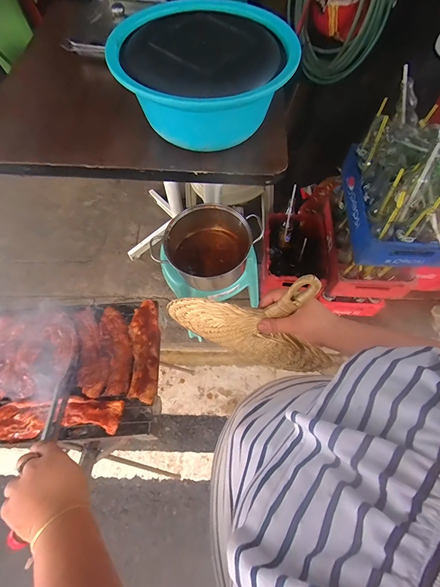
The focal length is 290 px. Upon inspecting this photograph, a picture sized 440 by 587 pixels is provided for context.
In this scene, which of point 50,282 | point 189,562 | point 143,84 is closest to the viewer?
point 143,84

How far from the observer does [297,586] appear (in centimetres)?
16.9

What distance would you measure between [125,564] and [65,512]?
0.916 m

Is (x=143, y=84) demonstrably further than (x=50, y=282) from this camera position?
No

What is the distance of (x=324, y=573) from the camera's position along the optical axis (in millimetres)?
176

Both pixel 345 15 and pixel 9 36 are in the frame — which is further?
pixel 9 36

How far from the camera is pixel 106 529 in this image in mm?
1040

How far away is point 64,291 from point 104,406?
90.5 centimetres

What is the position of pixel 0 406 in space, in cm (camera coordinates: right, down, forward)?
(-45.0, 23.1, 58.9)

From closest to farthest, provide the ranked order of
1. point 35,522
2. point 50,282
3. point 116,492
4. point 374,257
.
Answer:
point 35,522 < point 374,257 < point 116,492 < point 50,282

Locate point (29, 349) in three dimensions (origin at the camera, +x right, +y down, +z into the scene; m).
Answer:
(-0.423, 0.124, 0.639)

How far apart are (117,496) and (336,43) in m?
2.052

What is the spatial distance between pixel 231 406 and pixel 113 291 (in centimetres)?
75.5

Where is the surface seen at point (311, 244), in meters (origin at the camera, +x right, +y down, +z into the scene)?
(0.383, -0.205, 1.203)

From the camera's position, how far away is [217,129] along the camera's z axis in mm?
619

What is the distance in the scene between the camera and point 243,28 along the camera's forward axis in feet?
2.070

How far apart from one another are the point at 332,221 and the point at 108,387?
94.0cm

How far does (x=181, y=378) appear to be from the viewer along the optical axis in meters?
1.375

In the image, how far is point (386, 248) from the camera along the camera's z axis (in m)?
0.799

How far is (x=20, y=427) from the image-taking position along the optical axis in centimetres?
57.3

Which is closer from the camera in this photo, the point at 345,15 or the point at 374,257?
the point at 374,257

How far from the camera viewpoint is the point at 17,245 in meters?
1.513

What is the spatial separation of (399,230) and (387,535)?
2.534 ft
